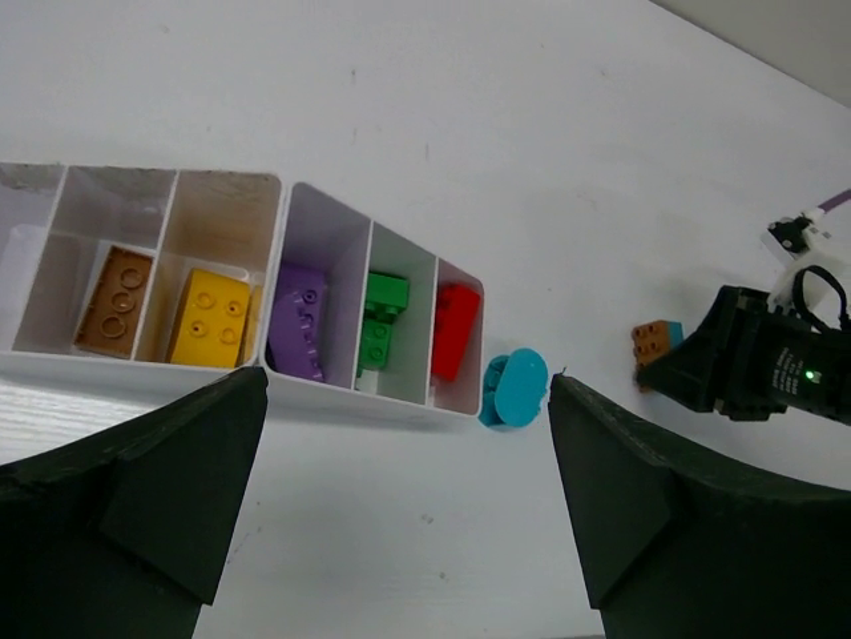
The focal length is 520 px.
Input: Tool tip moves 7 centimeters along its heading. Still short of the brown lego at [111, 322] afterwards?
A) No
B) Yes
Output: B
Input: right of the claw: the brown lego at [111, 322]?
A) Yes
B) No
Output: B
